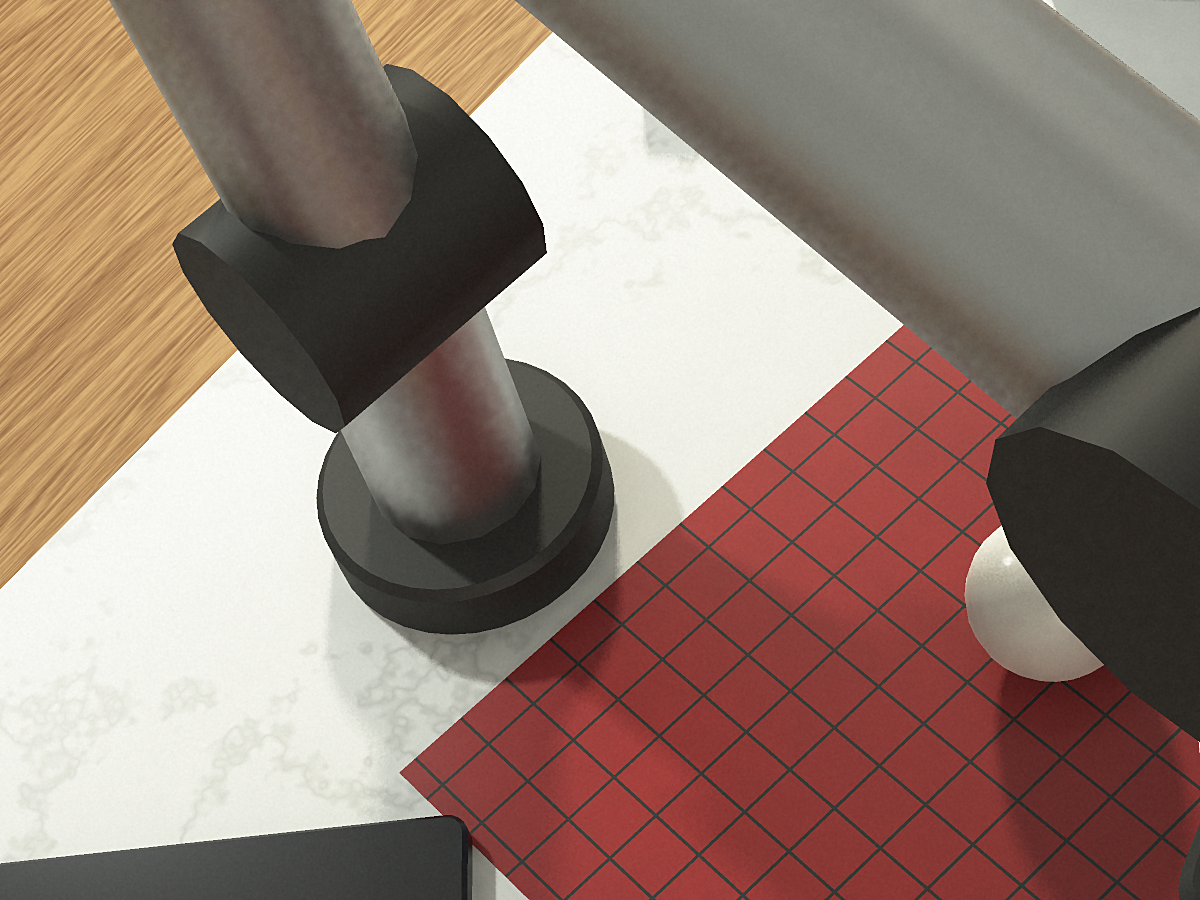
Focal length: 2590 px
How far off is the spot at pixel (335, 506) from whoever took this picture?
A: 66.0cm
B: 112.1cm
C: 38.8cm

B: 112.1cm

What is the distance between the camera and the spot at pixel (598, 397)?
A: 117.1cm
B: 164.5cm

A: 117.1cm

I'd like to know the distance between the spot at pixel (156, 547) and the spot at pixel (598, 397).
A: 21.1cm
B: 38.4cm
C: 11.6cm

A: 21.1cm

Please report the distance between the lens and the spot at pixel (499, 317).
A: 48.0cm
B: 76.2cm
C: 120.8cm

C: 120.8cm

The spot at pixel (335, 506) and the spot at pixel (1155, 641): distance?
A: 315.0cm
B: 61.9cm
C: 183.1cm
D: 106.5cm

B: 61.9cm

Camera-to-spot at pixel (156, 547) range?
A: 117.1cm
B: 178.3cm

A: 117.1cm

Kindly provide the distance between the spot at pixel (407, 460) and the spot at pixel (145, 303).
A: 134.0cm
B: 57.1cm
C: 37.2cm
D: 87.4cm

A: 134.0cm

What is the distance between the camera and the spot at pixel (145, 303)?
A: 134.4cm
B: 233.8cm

B: 233.8cm

